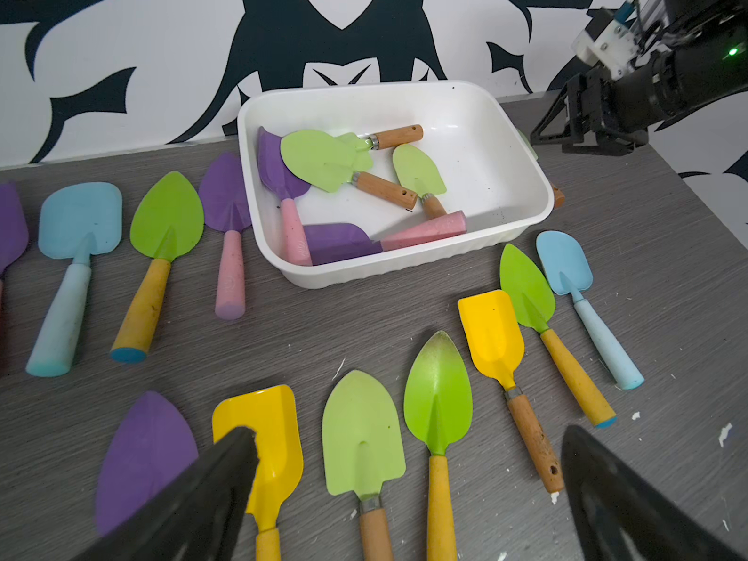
The gap between the jaw tips and the pink shovel handle is about 0.285 meters.
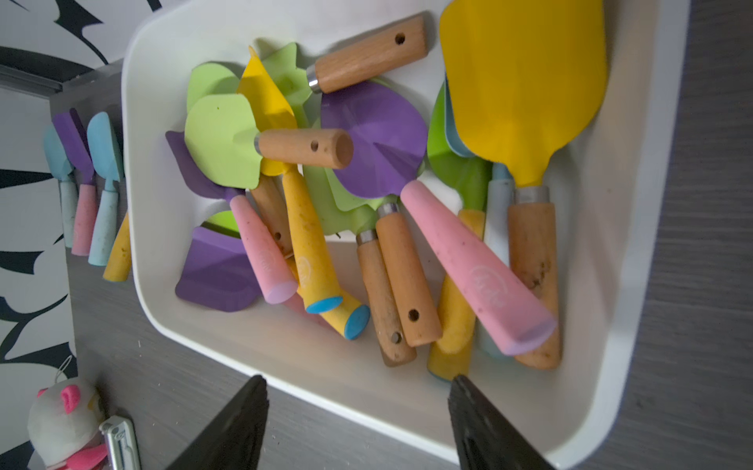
The gap between the jaw tips and the yellow shovel located at (526, 81) is about 0.146 meters.
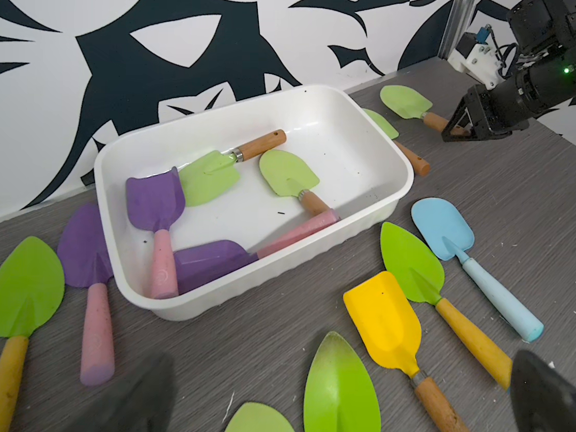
The gap between the jaw tips and the box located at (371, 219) is about 0.338 meters.
